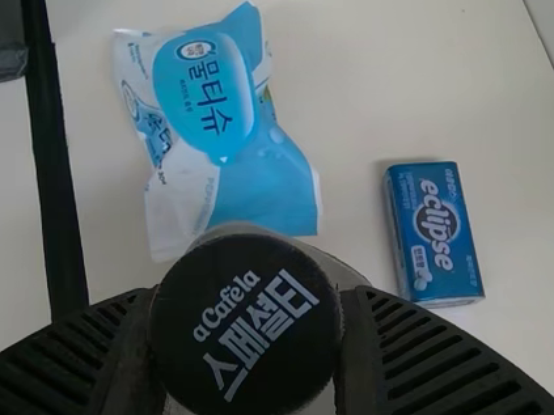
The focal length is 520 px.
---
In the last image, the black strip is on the left.
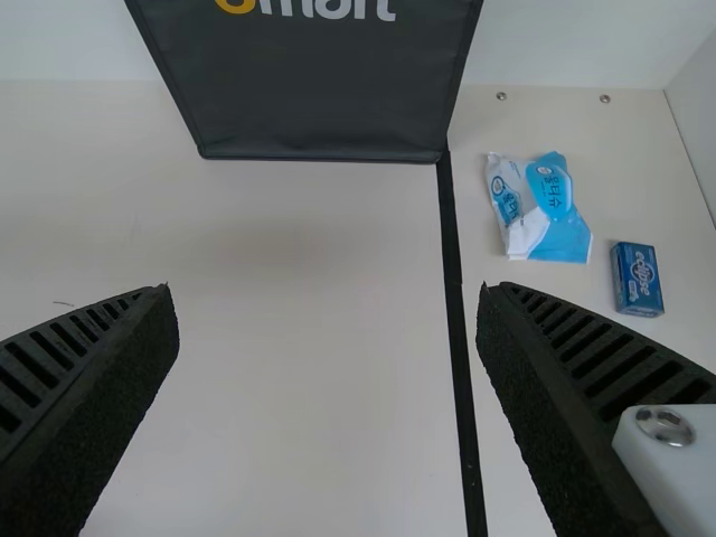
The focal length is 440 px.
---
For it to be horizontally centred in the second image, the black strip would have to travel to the left.
